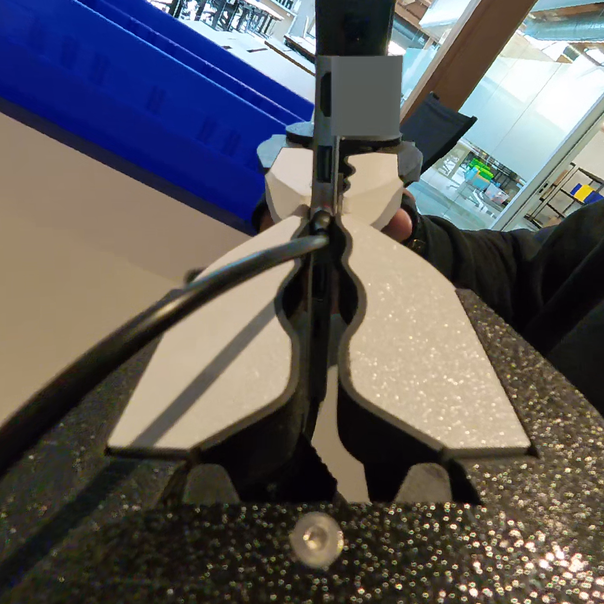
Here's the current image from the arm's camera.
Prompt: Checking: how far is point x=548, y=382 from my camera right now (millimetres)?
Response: 75

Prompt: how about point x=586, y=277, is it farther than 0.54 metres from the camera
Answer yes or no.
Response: no

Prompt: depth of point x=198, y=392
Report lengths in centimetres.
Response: 7.6

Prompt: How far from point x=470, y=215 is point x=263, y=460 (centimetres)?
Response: 471.9

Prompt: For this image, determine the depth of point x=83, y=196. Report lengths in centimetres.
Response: 30.1

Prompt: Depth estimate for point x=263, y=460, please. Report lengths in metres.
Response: 0.075

